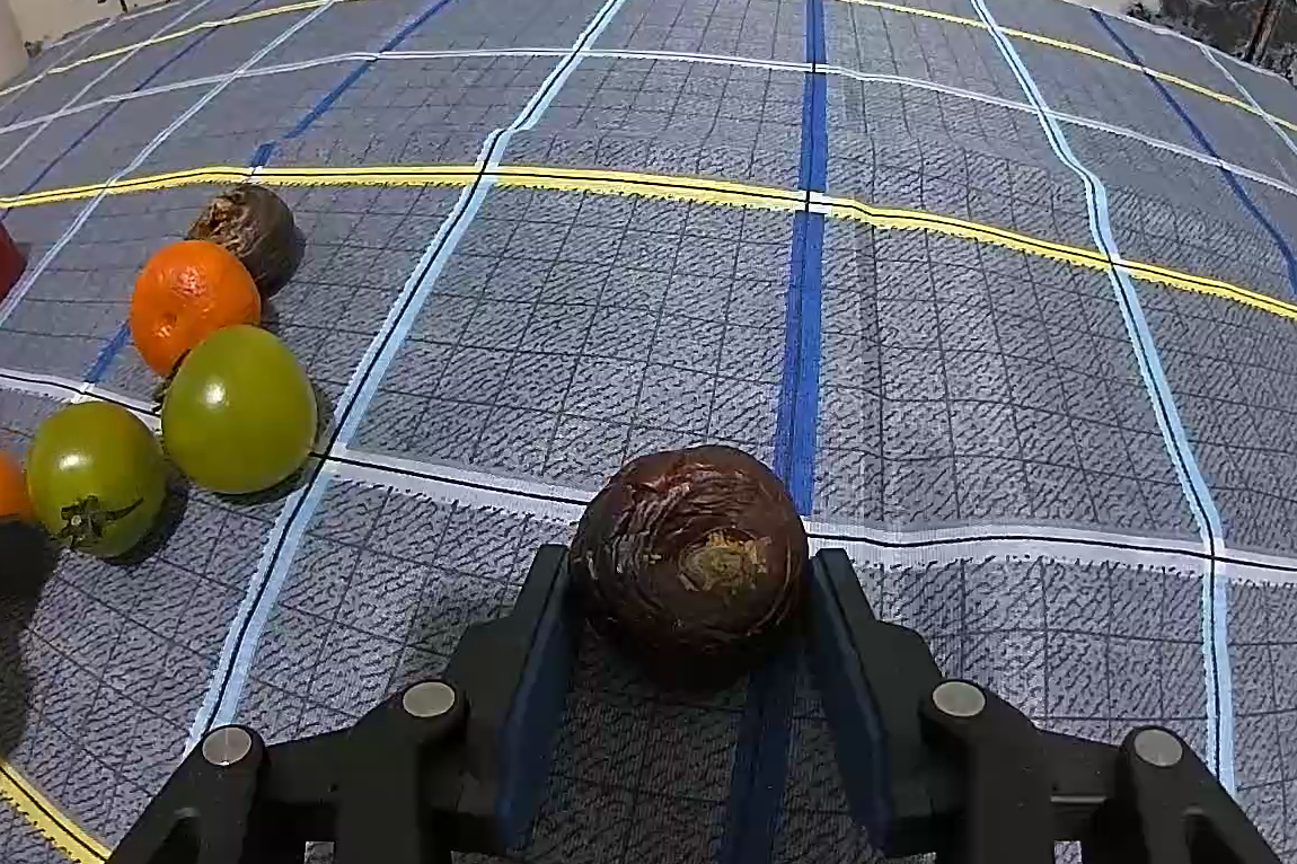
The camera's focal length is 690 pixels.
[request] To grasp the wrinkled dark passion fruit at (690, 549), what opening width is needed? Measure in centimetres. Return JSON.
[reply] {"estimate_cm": 3.7}
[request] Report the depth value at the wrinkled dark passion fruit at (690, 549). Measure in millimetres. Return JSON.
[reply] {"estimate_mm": 102}
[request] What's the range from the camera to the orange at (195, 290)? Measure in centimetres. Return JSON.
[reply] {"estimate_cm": 13.8}
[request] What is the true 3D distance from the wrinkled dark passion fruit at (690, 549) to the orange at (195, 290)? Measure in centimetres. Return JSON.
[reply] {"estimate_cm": 13.5}
